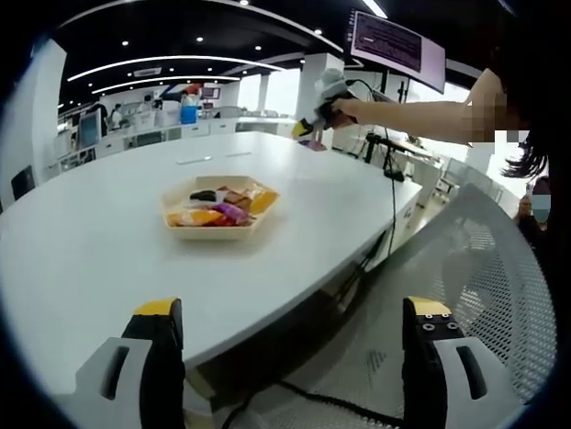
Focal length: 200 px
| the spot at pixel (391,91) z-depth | 3.56 meters. |
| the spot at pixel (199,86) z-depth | 6.03 meters. |
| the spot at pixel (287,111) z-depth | 5.72 meters. |
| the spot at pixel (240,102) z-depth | 6.27 meters. |
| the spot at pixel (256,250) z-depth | 0.26 meters. |
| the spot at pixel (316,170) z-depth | 0.61 meters. |
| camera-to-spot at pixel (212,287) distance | 0.19 meters. |
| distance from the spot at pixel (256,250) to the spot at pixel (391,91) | 5.24 meters. |
